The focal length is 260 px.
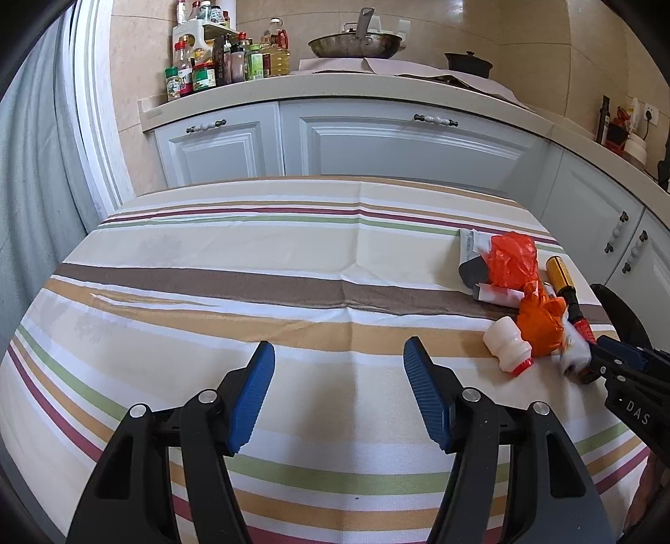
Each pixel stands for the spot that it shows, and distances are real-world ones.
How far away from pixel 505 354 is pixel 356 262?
143 millimetres

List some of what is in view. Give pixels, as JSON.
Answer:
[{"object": "wok", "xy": [356, 44]}]

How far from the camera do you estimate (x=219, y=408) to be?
7.0 cm

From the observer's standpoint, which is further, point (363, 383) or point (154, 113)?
point (154, 113)

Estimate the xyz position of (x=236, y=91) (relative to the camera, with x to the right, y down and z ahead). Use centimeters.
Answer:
(-25.0, -46.5, 46.5)

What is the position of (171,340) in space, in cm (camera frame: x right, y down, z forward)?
(-12.5, 4.4, 15.8)

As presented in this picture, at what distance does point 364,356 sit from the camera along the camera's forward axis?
0.515ft

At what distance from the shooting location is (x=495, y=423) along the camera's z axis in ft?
0.193

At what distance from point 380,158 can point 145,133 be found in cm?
70.0

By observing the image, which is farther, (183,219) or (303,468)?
(183,219)

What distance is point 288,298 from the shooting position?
19.2cm

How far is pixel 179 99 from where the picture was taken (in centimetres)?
45.1

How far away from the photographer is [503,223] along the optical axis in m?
0.294

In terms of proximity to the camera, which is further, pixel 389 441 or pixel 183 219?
pixel 183 219

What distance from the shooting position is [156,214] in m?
0.314

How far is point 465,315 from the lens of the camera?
7.08 inches

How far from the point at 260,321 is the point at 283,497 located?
11.9 centimetres

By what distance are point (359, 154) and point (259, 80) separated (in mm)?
325
